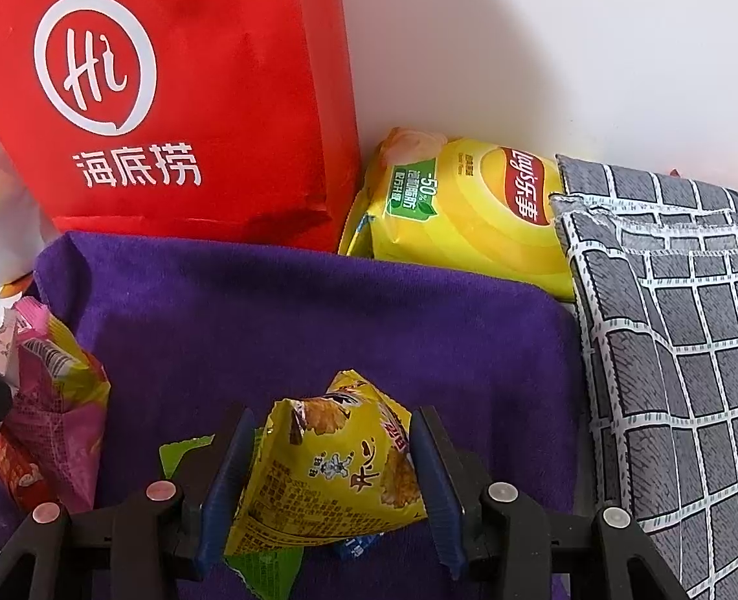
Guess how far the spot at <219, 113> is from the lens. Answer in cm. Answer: Maybe 15.4 centimeters.
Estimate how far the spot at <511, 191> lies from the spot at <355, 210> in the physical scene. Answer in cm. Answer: Close to 9.7 centimeters.
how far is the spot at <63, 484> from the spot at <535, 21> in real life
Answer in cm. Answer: About 37.5 centimeters, straight-line.
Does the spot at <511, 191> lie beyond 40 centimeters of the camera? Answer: no
